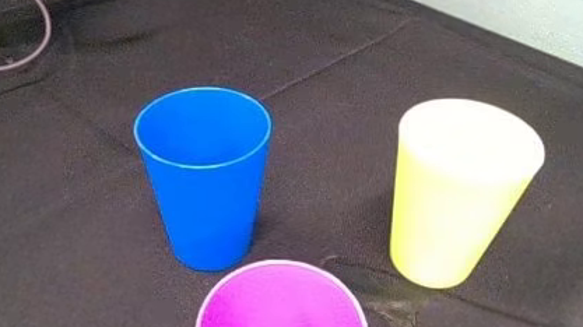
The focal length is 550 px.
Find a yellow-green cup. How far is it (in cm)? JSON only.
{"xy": [442, 192], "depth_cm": 23.6}
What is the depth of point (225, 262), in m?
0.292
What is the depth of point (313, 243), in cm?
31.2
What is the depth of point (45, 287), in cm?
28.8
